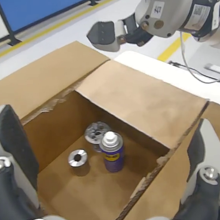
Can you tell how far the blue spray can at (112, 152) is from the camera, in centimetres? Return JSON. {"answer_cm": 34.1}
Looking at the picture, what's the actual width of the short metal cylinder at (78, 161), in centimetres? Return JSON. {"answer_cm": 3.9}
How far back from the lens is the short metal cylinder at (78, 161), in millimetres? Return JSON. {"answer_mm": 380}
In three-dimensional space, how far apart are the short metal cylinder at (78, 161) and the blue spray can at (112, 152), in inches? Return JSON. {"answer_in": 3.3}
